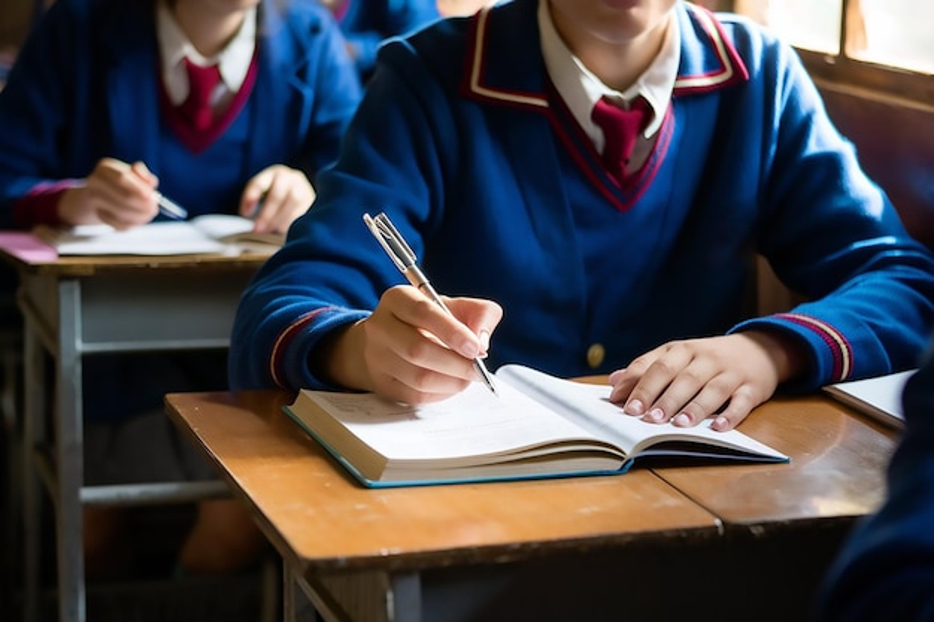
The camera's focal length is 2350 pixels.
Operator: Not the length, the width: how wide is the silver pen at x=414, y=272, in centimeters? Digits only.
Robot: 1.1
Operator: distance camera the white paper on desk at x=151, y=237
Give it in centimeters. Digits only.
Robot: 234.7
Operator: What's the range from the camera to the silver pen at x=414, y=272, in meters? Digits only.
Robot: 1.609
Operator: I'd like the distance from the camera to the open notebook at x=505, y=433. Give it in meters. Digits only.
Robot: 1.515
